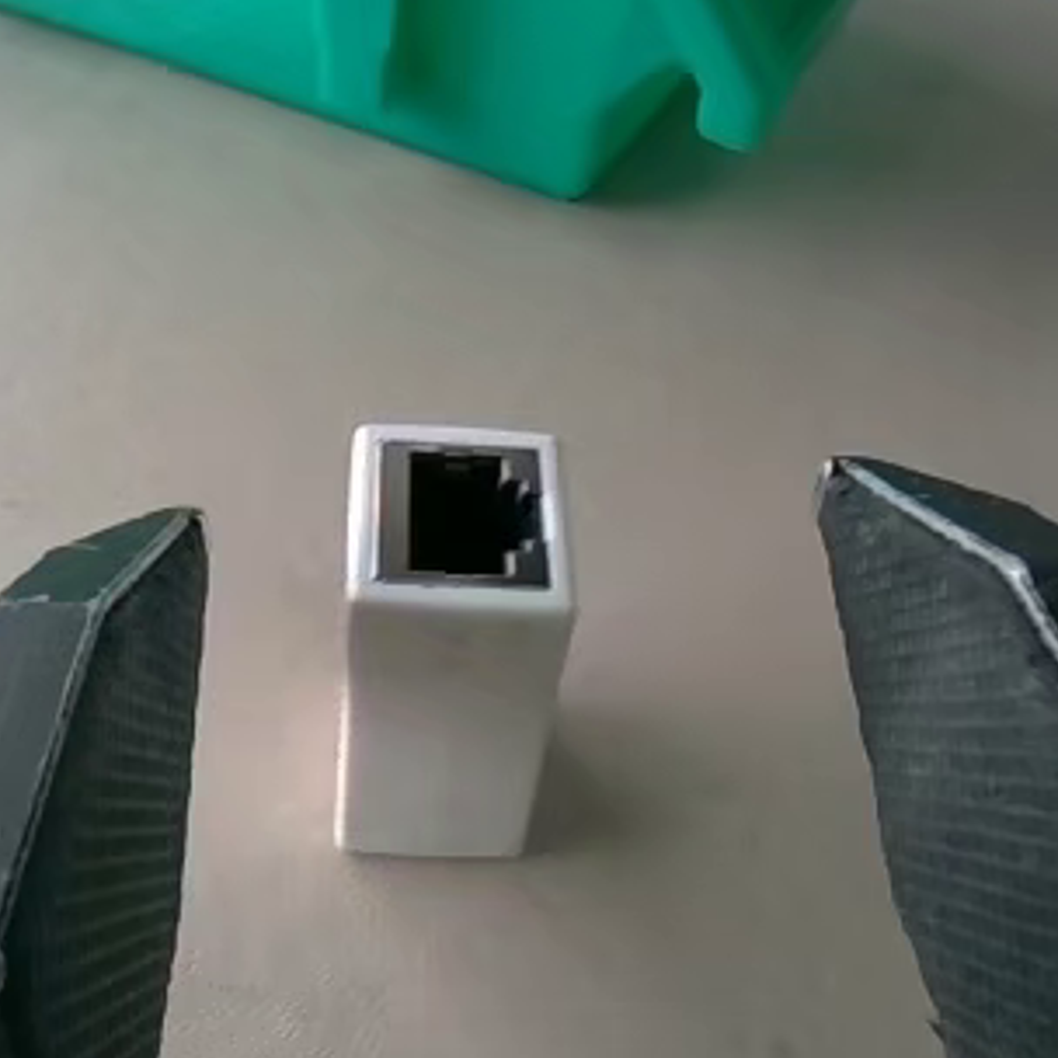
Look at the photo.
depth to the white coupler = 4.3 inches
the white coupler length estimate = 1.6 inches
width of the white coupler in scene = 0.7 inches
